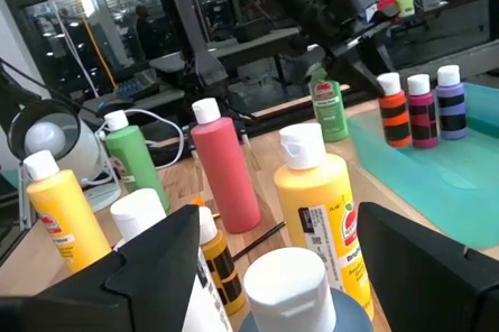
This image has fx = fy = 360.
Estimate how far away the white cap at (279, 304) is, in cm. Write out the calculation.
Physical size ≈ 2.8 cm
Endpoints: (251, 311), (329, 292)
Size in pixels = √((329 - 251)² + (311 - 292)²) = 80 px
Distance = focal length × physical size / size in pixels = 360 × 2.8 / 80 = 12.6 cm
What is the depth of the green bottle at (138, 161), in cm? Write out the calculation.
Physical size ≈ 4.8 cm
Endpoints: (118, 170), (150, 157)
Size in pixels = √((150 - 118)² + (170 - 157)²) = 35 px
Distance = focal length × physical size / size in pixels = 360 × 4.8 / 35 = 49.4 cm
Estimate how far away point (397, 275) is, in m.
0.083
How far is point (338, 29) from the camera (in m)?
0.470
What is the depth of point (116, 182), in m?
0.686
